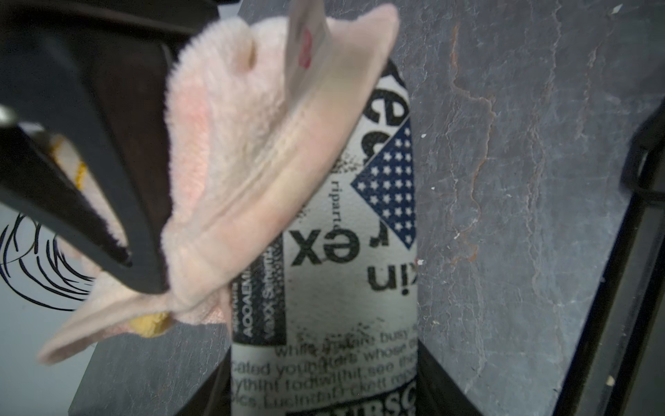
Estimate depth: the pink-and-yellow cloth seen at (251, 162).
6 cm
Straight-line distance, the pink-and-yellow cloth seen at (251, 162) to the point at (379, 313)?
5 cm
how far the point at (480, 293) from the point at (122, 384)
64 cm
